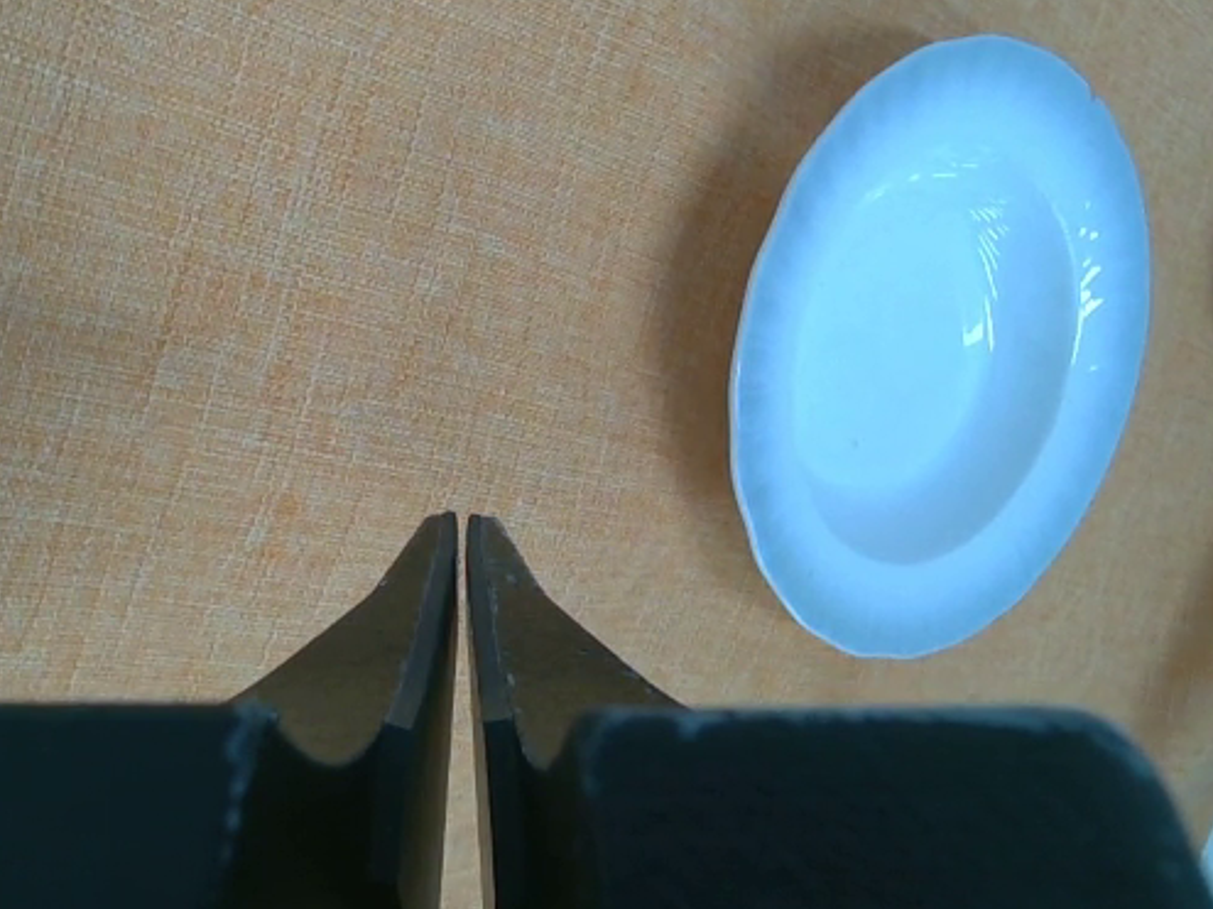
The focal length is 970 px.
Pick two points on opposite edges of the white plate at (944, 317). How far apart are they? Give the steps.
Physical size ≈ 19.8 cm
Edges: (839, 646), (1038, 48)
Apparent size = √((1038 - 839)² + (646 - 48)²) = 630 px
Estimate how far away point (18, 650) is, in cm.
21.9
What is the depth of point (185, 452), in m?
0.23
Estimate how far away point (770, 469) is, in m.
0.29
